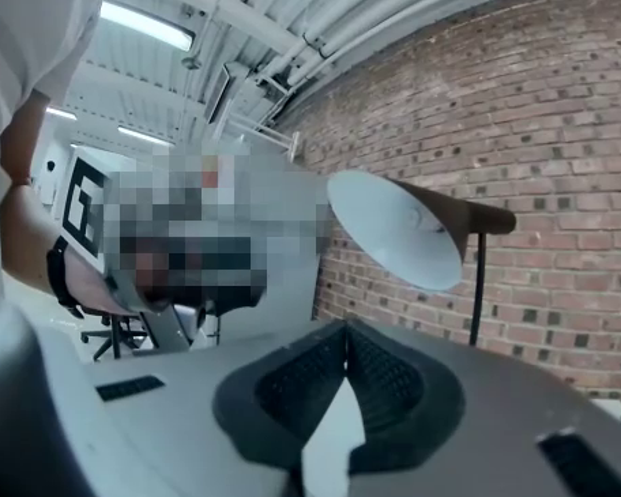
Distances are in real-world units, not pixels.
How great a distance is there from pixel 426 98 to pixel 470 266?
2.640 feet

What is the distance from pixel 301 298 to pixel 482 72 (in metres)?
1.41

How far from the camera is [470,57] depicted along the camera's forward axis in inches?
20.35

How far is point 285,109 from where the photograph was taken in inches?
82.14

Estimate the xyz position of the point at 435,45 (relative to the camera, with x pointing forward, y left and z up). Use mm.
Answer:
(656, -649, 1101)

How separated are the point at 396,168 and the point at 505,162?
473 mm

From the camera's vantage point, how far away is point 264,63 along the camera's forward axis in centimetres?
168.7

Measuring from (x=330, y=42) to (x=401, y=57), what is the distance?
1.758ft

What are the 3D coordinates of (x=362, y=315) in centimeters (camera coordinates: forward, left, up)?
(94.7, -23.7, -31.9)

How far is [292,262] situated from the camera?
0.454ft

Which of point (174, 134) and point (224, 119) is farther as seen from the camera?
point (174, 134)

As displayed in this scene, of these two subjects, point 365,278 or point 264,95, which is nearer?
point 365,278

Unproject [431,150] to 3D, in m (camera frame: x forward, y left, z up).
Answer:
(0.712, -0.508, 0.409)

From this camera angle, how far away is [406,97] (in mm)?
814

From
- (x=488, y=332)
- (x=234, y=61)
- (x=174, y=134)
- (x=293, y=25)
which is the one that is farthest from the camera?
(x=174, y=134)

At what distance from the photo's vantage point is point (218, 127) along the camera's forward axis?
1226mm

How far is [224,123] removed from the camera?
1.23 meters

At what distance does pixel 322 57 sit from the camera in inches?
44.99

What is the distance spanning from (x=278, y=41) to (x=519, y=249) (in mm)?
2183

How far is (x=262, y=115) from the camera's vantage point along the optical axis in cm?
215.8

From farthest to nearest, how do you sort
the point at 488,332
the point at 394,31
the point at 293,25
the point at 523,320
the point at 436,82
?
the point at 293,25 → the point at 394,31 → the point at 436,82 → the point at 488,332 → the point at 523,320

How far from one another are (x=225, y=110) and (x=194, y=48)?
103.7 cm

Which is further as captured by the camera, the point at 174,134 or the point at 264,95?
the point at 174,134
